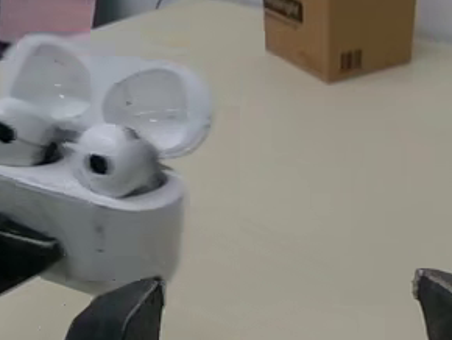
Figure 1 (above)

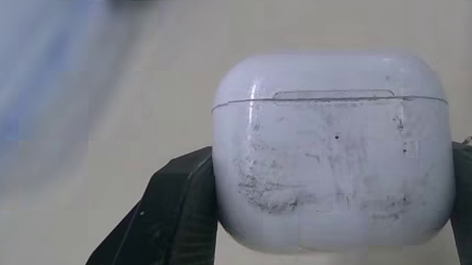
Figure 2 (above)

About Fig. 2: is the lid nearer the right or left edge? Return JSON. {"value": "right"}
